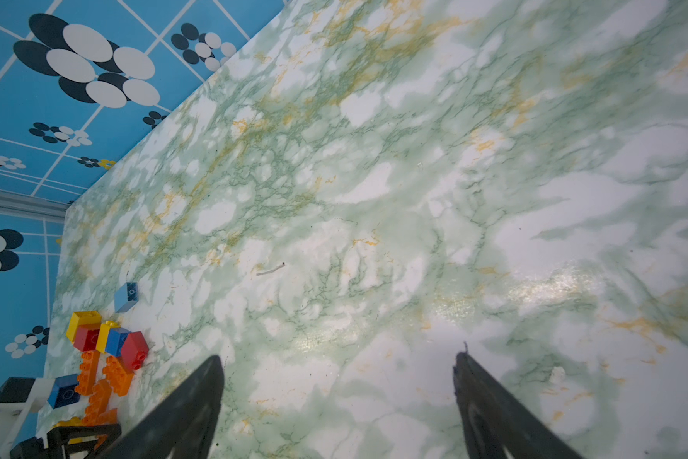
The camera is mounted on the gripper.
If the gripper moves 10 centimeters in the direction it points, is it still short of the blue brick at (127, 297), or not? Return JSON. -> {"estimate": true}
